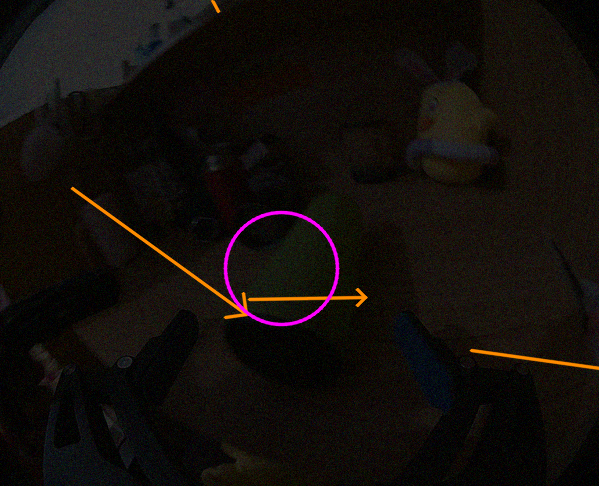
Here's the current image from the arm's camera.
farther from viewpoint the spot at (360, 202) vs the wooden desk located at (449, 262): The spot at (360, 202)
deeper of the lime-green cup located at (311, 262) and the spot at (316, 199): The spot at (316, 199)
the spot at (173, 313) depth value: 21.9 cm
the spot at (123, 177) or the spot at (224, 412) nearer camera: The spot at (224, 412)
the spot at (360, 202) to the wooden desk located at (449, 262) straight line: 18.5 cm
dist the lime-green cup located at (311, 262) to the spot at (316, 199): 10.4 cm
